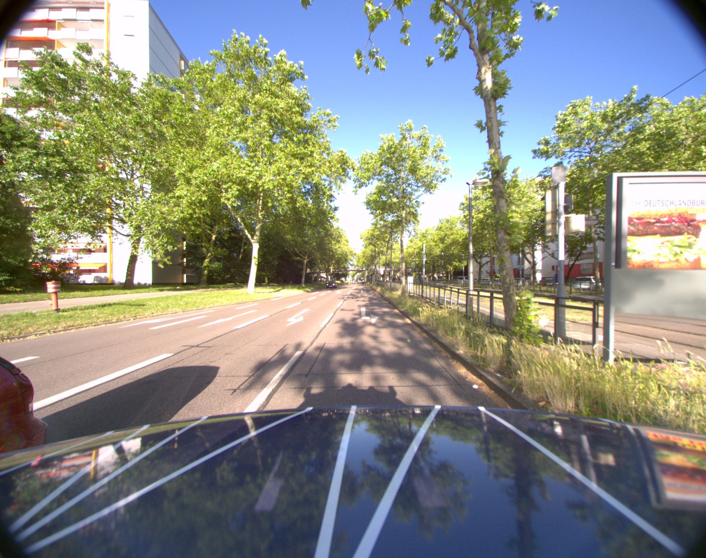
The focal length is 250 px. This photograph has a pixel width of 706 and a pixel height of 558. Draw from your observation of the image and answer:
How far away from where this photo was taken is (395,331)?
7786 millimetres

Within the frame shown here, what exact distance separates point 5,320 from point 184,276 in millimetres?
37123

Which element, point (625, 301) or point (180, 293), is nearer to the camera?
point (625, 301)

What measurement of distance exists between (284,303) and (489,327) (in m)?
14.7

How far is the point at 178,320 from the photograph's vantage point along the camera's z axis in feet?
37.0

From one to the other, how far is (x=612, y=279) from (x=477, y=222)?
26.4 meters

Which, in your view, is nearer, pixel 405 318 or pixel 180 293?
pixel 405 318

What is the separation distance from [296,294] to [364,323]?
20.6 metres

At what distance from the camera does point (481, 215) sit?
26.5 metres

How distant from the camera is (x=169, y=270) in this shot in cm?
3854

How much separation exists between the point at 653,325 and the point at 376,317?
805 cm

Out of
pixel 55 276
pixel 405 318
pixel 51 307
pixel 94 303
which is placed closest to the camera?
pixel 405 318

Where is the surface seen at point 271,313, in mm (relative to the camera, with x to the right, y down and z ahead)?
(-4402, 1666, 13195)

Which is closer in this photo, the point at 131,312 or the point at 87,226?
the point at 131,312

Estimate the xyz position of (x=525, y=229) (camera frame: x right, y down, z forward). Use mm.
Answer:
(2899, -876, 4192)

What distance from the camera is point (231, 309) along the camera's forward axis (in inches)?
586

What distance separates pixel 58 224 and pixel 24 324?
8113mm

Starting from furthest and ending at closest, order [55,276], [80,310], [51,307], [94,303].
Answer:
1. [55,276]
2. [94,303]
3. [51,307]
4. [80,310]

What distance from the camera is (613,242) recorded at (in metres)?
3.21

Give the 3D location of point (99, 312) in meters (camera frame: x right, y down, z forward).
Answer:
(-11.37, 1.35, 11.05)

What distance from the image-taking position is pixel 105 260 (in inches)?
1331

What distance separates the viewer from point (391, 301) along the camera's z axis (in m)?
15.2

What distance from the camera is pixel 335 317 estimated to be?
36.1ft
